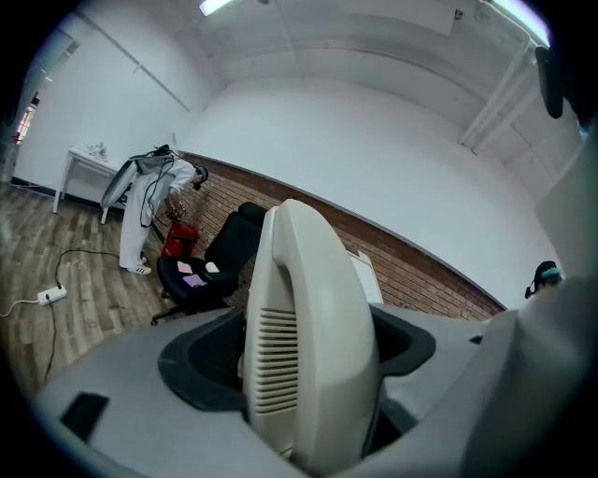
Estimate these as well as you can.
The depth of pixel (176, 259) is 87cm.
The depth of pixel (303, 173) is 115cm.
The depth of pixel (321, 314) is 7cm.
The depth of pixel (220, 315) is 8cm.
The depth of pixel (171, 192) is 94cm.
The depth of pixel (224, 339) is 7cm.
